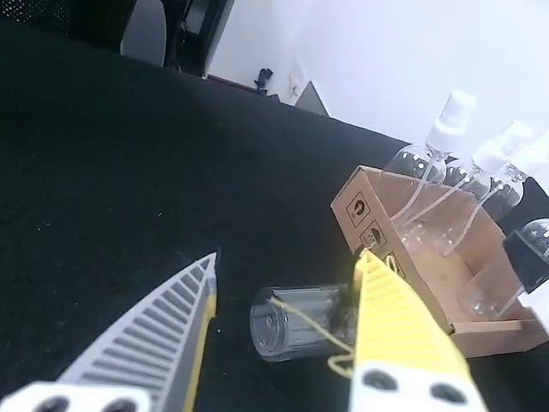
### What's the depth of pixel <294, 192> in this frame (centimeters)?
37.4

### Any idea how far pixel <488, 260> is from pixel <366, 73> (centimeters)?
95.0

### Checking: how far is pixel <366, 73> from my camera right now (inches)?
47.4

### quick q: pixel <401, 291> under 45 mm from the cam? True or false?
False.

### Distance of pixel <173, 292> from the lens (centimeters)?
10.7

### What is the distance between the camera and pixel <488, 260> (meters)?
0.378

